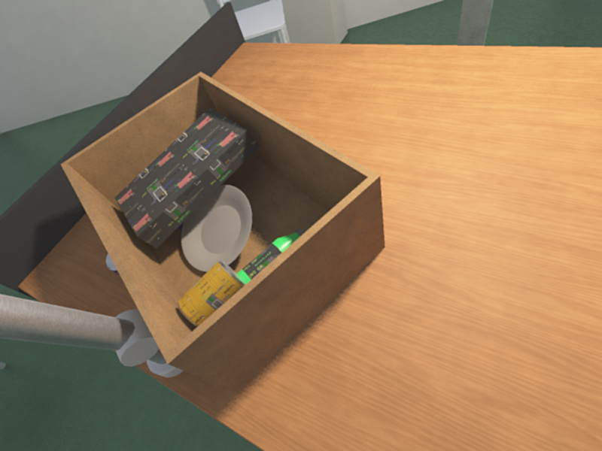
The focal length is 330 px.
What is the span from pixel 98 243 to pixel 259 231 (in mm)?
470

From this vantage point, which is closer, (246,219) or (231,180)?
(246,219)

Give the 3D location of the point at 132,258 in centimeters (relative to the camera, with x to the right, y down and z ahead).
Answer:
(-31.2, 6.2, 61.1)

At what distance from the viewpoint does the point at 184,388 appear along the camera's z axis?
0.624 m

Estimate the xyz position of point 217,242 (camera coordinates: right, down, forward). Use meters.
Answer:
(-0.194, 0.040, 0.773)

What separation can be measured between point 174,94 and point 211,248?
1.309ft

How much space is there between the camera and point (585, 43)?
1989mm

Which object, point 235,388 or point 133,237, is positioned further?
point 133,237

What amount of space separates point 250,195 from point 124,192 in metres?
0.308

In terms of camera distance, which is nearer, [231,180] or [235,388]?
[235,388]

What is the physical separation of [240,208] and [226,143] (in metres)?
0.148

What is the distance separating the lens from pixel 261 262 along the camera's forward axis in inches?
26.45

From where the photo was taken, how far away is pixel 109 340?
0.501 metres

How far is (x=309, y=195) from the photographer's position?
31.59 inches

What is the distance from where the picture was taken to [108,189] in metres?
0.848

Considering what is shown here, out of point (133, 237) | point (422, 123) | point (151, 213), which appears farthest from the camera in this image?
point (422, 123)

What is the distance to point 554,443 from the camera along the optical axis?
458mm

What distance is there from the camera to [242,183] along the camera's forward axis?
89.8cm

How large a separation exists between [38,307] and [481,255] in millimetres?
713

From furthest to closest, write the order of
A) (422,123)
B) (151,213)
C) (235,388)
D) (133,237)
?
(422,123)
(133,237)
(151,213)
(235,388)

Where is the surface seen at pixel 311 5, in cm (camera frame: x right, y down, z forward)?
(8.1, -162.5, 244.3)

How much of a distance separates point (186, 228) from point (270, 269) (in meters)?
0.421

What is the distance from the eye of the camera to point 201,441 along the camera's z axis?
49.69 inches
